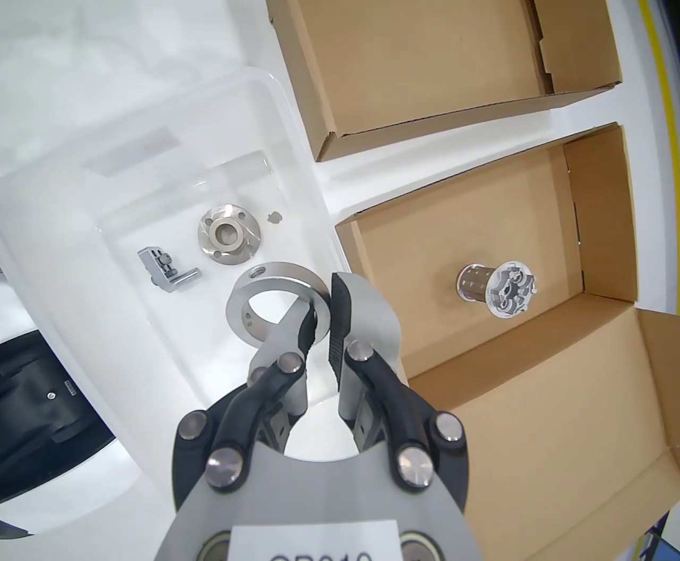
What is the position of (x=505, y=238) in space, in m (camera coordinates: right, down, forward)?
(0.212, -0.058, 0.303)

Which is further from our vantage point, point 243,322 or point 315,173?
point 315,173

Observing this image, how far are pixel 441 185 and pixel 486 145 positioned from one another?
0.08 meters

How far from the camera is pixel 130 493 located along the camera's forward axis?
0.28 meters

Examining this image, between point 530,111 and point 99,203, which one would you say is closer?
point 99,203

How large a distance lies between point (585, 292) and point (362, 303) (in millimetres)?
402

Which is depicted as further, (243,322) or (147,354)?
(147,354)

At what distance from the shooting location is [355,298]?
0.11 m

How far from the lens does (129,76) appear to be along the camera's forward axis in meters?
0.21

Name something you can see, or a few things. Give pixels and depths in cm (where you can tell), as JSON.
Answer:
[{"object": "ring", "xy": [281, 273]}, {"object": "bin", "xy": [133, 319], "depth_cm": 24.5}]

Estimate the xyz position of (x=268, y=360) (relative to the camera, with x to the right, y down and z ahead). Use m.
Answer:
(-0.022, 0.026, 0.090)

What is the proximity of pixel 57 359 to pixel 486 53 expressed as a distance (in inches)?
21.51

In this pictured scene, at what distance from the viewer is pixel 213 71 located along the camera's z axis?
0.729ft

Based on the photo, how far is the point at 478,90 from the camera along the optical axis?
26.3cm

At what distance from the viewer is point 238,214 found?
0.798 feet

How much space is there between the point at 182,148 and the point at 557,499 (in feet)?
1.69

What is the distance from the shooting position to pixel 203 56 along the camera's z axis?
0.717 feet

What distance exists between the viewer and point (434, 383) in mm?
287
